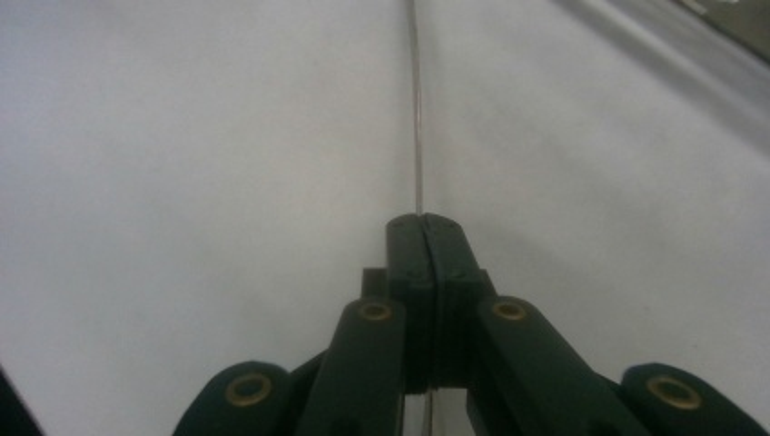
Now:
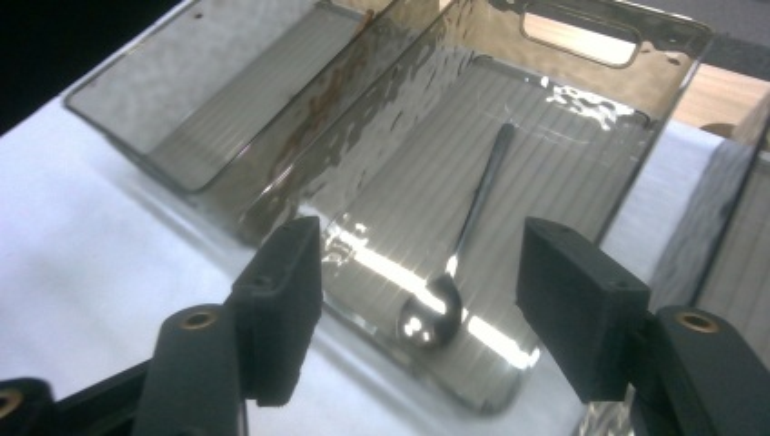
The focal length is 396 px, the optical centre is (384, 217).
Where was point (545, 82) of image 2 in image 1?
out of view
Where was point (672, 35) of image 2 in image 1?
out of view
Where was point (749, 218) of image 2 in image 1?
out of view
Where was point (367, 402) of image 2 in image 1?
[630, 72]
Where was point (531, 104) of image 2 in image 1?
out of view
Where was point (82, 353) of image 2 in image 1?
out of view
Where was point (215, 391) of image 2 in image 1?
on the gripper
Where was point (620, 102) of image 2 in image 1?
out of view
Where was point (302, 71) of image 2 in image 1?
out of view
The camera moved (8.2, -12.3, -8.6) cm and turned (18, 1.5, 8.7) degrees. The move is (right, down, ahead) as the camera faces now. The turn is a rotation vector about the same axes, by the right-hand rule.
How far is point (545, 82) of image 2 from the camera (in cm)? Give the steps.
Match in image 1: out of view, so can't triangulate
Estimated depth ≈ 32.4 cm
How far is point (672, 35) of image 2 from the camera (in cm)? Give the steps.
Match in image 1: out of view, so can't triangulate
Estimated depth ≈ 24.8 cm
